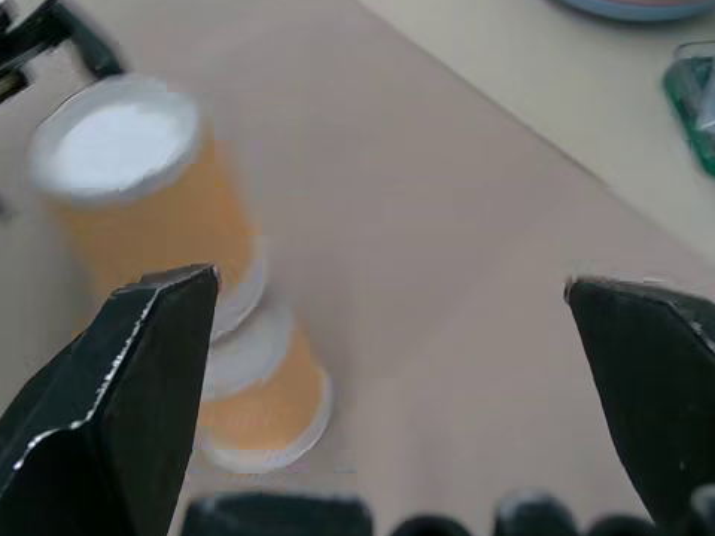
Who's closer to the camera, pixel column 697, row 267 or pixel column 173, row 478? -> pixel column 173, row 478
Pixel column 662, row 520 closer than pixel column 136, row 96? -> Yes.
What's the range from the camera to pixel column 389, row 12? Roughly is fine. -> Estimated at 492 millimeters.
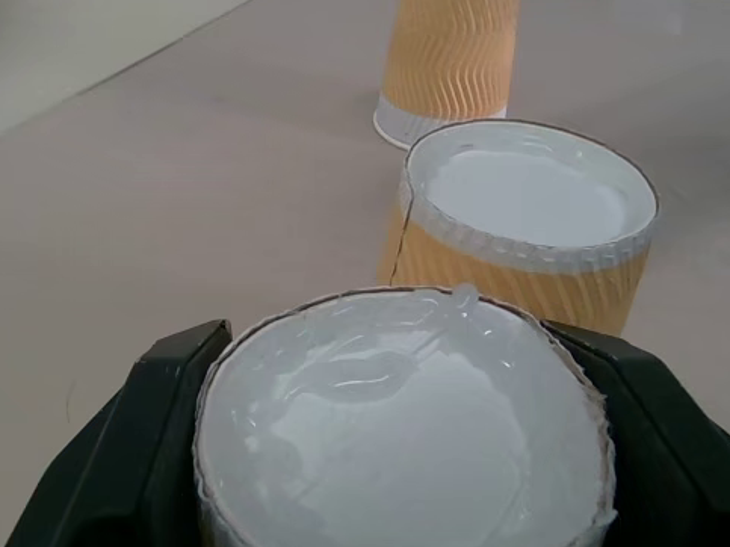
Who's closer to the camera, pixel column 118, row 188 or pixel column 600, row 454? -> pixel column 600, row 454
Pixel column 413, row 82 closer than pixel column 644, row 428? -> No.
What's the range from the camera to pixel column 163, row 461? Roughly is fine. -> Estimated at 62 millimeters.
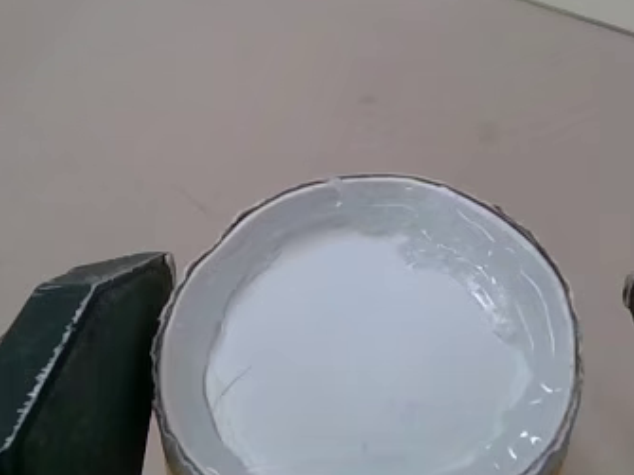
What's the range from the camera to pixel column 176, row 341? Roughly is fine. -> Estimated at 88 millimeters.
